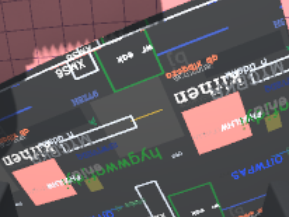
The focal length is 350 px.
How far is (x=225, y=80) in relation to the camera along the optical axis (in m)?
0.092

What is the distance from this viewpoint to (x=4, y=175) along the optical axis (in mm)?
108

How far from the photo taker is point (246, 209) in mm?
113

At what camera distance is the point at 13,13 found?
9.8 centimetres

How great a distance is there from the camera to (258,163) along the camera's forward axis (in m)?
0.104
